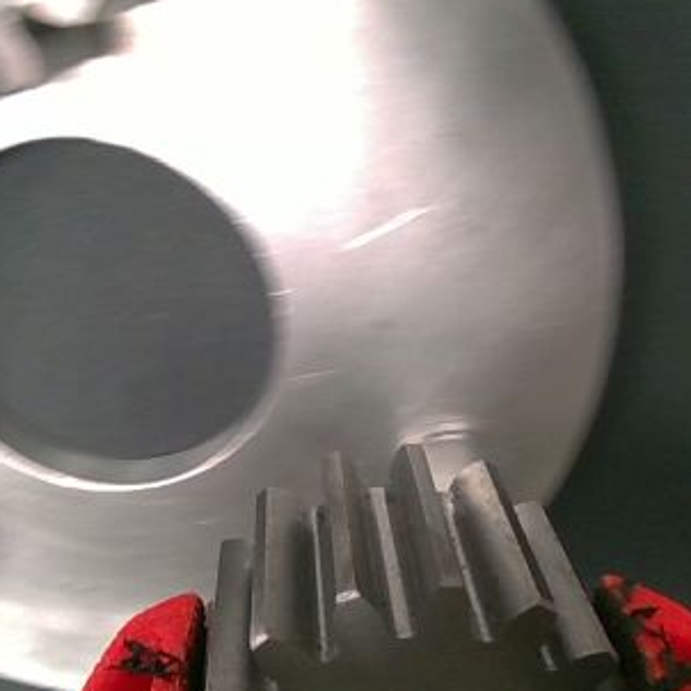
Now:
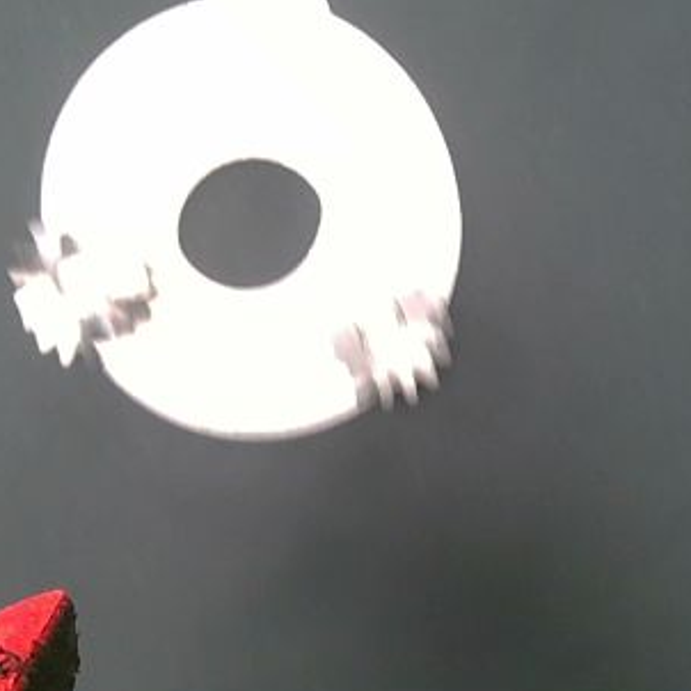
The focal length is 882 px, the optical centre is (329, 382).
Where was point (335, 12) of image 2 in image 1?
out of view
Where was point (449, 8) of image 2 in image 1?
out of view
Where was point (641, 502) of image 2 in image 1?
out of view
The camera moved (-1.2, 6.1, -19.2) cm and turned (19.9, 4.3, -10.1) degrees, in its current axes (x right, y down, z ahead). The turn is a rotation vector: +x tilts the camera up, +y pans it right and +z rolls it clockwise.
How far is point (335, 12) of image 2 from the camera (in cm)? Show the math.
Same point in image 1: out of view, so can't triangulate
Depth by eye ≈ 29.7 cm
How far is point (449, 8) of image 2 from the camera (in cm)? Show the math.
Same point in image 1: out of view, so can't triangulate
Depth by eye ≈ 30.0 cm
